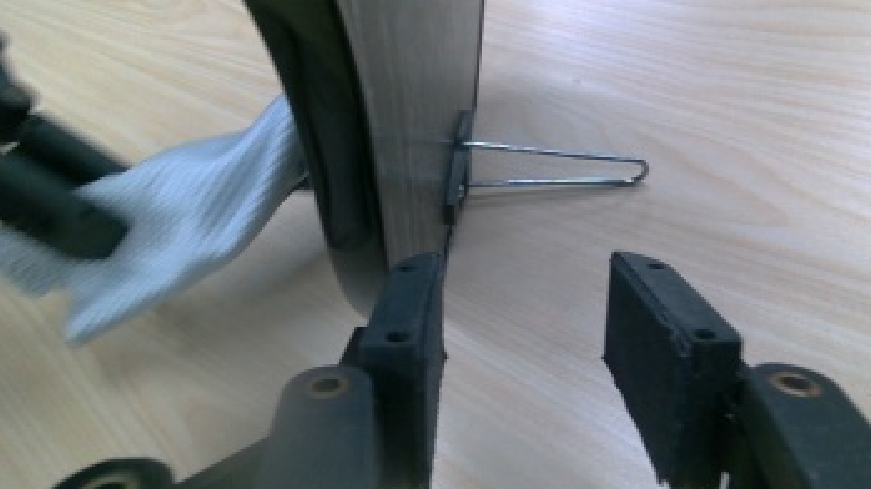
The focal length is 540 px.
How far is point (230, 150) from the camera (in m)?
0.164
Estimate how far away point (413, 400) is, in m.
0.073
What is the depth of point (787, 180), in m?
0.202
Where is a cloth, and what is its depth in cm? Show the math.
Position in the image: (198, 198)
Edges: (130, 171), (187, 285)
Size in the image = √((187 - 130)² + (285 - 171)²) = 127 px
True size ≈ 3.8 cm
Depth = focal length · true size / size in the image = 540 · 3.8 / 127 = 16.2 cm
